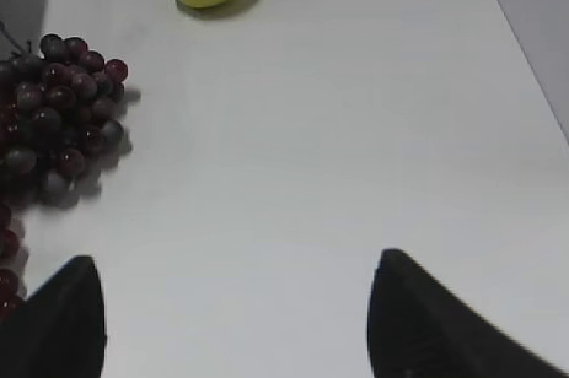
Sideways distance, fingertips to the grape at pixel (25, 167)? Measure in cm. No need to be exact. Tell me briefly.

From here, 12 cm to the left.

How much further along its pointing direction must the tool tip go to reach the level of the grape at pixel (25, 167)? Measure in cm. No need to be exact. Tell me briefly.

23 cm forward.

